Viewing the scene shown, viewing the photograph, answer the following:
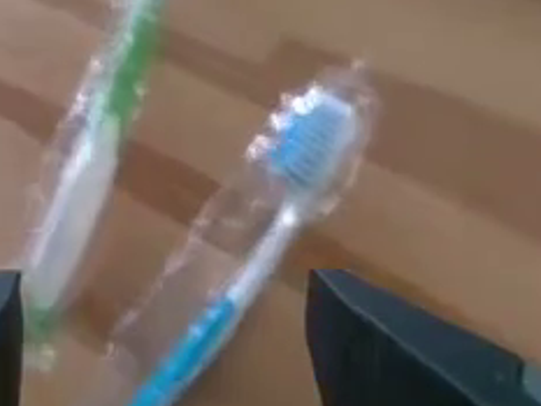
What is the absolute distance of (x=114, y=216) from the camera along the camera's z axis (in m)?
0.21

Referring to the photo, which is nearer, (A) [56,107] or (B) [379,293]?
(B) [379,293]

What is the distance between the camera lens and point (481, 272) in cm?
20.9

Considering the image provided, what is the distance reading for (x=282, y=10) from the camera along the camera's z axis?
242 millimetres

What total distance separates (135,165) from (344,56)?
0.07m

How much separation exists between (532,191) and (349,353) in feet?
0.45

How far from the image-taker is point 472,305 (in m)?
0.21

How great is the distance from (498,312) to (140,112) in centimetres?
11.2

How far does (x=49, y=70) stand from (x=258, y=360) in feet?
0.37

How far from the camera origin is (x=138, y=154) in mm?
223

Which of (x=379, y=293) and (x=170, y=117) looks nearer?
(x=379, y=293)

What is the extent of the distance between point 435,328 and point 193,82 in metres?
0.16

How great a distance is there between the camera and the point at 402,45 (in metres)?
0.24

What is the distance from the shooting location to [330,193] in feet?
0.72

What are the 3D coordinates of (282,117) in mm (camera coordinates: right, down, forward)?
(2, -25, 223)

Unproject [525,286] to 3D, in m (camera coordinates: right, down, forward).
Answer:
(0.062, 0.021, 0.208)

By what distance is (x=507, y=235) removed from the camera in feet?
0.70

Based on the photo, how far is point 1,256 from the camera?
0.691ft

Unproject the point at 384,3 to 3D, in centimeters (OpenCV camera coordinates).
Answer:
(3.4, -6.2, 24.2)

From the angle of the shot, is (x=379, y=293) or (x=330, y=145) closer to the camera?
(x=379, y=293)
